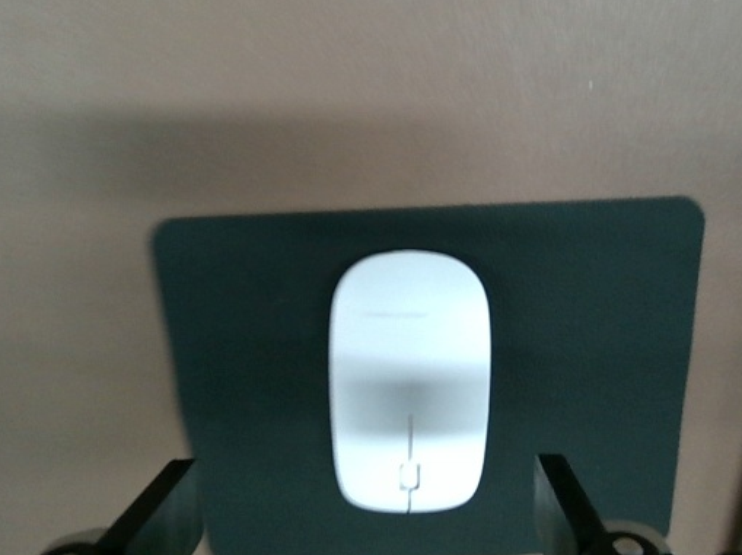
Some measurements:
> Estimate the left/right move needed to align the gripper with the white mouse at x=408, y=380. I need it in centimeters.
Probably 1.1 cm to the right.
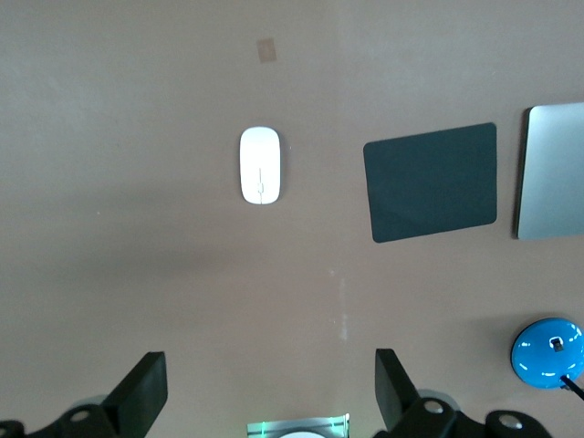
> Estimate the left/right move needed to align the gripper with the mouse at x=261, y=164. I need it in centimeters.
Probably 3.9 cm to the left.
